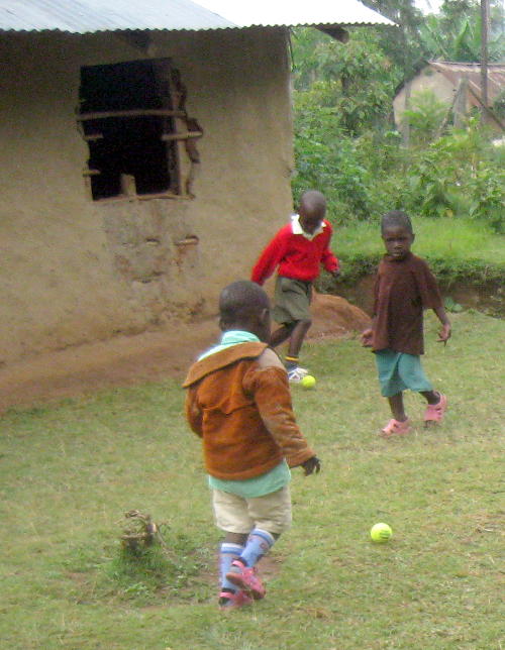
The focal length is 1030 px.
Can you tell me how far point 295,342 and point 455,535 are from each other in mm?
3519

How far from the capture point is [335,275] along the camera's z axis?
8.05m

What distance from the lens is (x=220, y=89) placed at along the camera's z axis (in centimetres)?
859

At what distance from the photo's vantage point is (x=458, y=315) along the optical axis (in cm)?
972

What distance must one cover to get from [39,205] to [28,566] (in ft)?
12.5

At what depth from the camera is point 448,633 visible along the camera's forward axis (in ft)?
11.6

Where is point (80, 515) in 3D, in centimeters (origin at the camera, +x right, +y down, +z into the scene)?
(-86, 96, 517)

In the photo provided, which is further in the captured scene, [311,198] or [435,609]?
[311,198]

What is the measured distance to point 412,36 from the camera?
93.3 feet

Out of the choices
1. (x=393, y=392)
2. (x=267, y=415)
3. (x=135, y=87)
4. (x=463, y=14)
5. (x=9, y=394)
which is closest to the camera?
(x=267, y=415)

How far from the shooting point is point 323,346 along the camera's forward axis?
8.90 m

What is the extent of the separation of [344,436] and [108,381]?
2.20 m

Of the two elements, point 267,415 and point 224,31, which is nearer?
point 267,415

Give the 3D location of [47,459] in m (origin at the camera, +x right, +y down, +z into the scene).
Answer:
(-1.23, 0.81, 6.20)

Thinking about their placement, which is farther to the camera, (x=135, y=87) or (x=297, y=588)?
(x=135, y=87)

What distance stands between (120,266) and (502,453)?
367 centimetres

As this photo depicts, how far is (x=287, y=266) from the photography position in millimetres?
7883

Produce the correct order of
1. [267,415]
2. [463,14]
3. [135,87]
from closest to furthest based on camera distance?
[267,415] < [135,87] < [463,14]

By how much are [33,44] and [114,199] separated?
132 cm

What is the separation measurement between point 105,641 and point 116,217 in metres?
4.93

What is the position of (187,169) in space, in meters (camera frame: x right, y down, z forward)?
(-0.54, -1.29, 8.51)

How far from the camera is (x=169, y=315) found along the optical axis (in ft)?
27.8

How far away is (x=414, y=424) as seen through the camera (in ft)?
21.2
